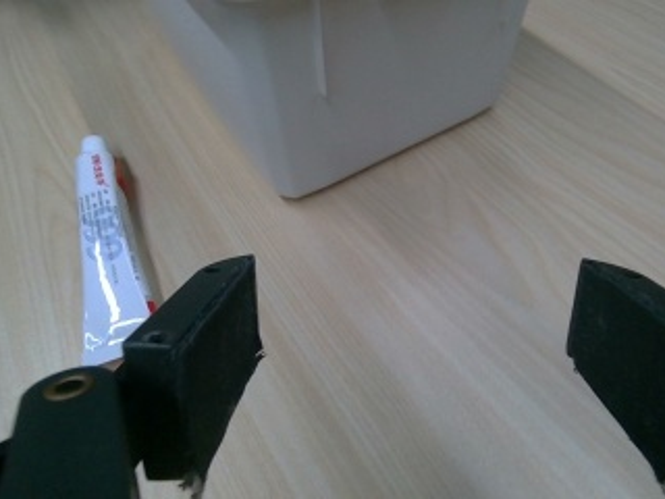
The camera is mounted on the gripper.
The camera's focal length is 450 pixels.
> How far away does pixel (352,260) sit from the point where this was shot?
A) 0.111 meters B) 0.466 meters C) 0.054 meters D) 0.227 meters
D) 0.227 meters
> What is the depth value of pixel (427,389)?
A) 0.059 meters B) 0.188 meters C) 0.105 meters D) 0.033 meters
B) 0.188 meters
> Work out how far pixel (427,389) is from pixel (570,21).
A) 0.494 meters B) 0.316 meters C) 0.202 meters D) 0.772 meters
B) 0.316 meters
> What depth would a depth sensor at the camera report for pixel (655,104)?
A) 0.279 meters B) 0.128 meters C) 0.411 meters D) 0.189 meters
A) 0.279 meters
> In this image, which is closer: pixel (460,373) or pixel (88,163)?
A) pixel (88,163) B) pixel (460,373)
B) pixel (460,373)
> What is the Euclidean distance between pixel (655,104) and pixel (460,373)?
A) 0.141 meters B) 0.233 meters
B) 0.233 meters
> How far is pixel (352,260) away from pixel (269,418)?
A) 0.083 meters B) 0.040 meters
A) 0.083 meters
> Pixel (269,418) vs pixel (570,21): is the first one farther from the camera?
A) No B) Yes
A) No
